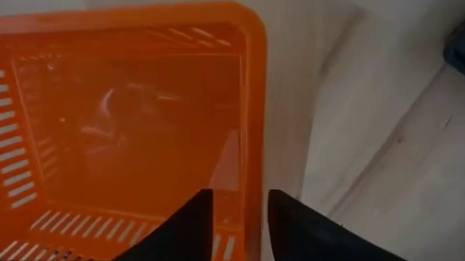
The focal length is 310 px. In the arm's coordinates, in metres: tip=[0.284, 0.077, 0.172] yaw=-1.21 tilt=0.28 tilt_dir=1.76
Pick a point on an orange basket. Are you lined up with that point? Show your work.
Orange basket: pixel (88, 113)
Spot straight below the gripper: (285, 116)
Offset right in the image ≈ -0.159 m
Offset up in the image ≈ 0.007 m
Image right, in the arm's axes = (cos(yaw), sin(yaw)) = (cos(-1.21), sin(-1.21)) = (0.353, -0.936)
Image up, in the arm's axes = (-sin(yaw), cos(yaw)) = (0.936, 0.353)
Move = offset right × image right + offset up × image up = -0.159 × (0.353, -0.936) + 0.007 × (0.936, 0.353) = (-0.050, 0.151) m
Goal = tip + move = (0.284, 0.077) + (-0.050, 0.151) = (0.234, 0.228) m
Length of the move = √((-0.050)² + 0.151²) = 0.159 m
Lined up (within 0.02 m)? 0.159 ≥ 0.02, so no
